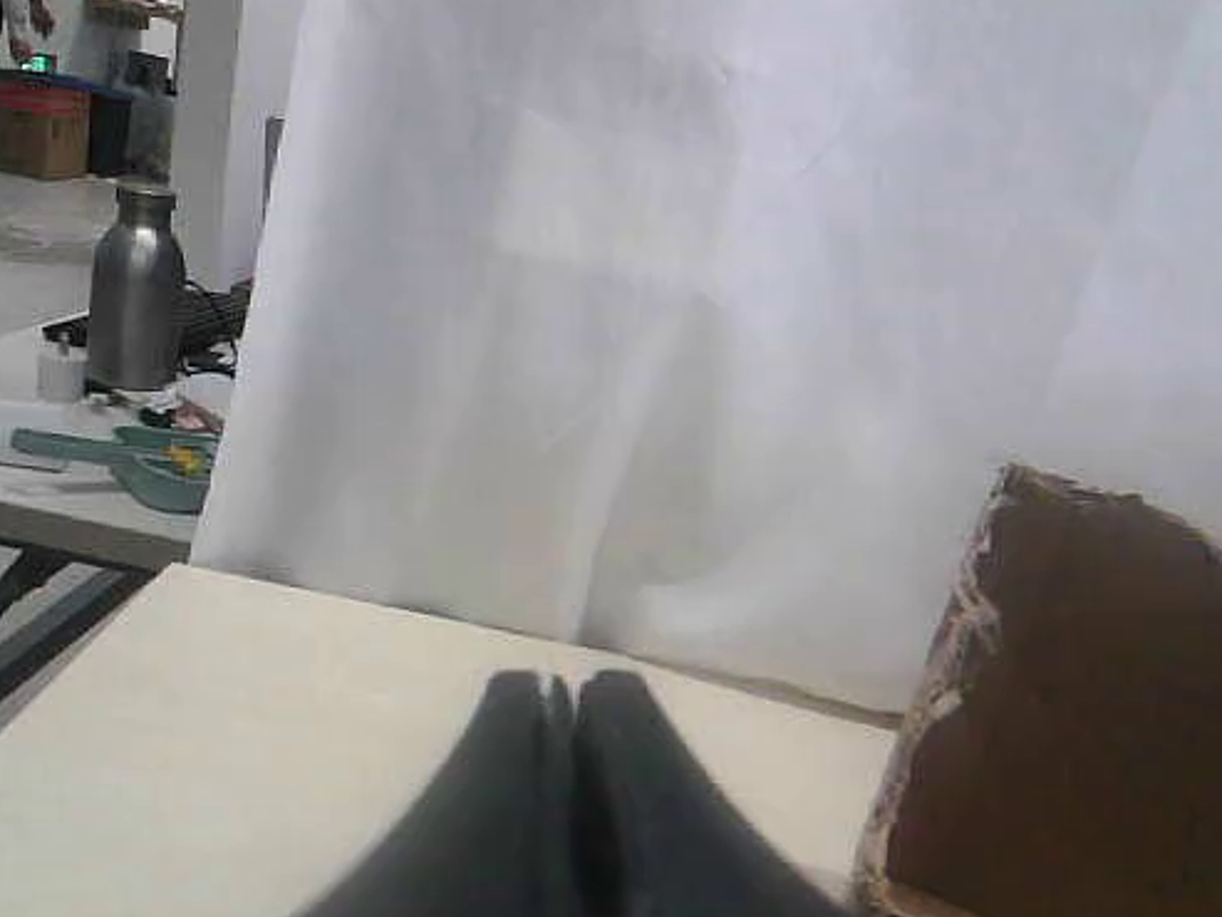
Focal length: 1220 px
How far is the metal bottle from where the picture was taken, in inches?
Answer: 36.3
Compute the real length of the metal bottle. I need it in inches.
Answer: 6.1
